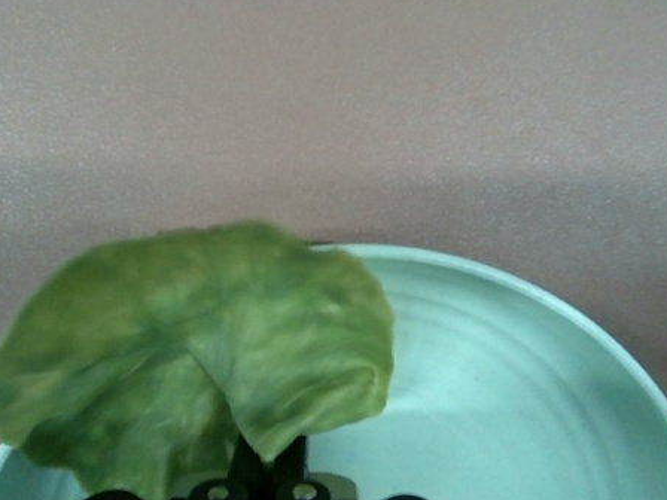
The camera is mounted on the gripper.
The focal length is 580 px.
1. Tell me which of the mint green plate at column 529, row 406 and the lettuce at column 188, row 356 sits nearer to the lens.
lettuce
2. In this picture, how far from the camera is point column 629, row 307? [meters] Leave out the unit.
0.173
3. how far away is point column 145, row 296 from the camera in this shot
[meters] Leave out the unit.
0.124
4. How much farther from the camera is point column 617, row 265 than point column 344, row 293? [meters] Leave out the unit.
0.036
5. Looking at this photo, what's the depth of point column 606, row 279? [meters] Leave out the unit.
0.171
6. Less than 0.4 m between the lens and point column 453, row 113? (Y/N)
Y
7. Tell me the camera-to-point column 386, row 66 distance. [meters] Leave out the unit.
0.159
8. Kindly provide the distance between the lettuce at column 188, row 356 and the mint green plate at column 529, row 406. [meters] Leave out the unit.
0.095
